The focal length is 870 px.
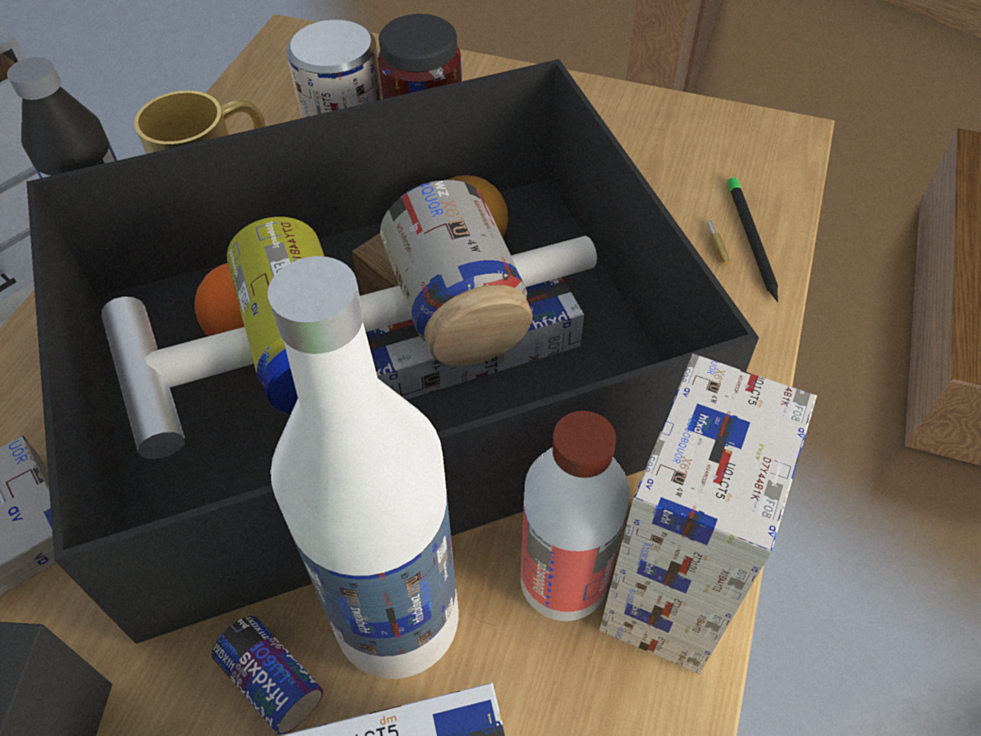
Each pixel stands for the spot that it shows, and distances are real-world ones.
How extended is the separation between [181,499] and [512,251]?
322 mm

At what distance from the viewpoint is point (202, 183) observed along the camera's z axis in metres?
0.646

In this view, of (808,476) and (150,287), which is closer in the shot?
(150,287)

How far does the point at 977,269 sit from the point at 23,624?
172.5 cm

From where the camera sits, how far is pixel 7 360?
657 millimetres

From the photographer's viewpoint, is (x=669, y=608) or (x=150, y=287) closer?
(x=669, y=608)

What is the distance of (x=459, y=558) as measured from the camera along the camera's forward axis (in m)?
0.557

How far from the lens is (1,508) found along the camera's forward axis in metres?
0.550

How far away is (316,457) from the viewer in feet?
1.129

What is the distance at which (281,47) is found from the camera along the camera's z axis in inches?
35.47

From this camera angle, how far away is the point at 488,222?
57.8 centimetres

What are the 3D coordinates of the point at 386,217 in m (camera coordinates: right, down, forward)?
(-0.071, -0.102, 0.587)

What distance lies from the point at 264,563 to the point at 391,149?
0.342 metres

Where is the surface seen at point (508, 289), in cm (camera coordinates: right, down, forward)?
(1.1, -4.9, 54.7)

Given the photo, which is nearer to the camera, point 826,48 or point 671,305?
point 671,305

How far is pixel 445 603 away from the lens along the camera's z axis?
0.473 m

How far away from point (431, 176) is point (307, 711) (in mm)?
424
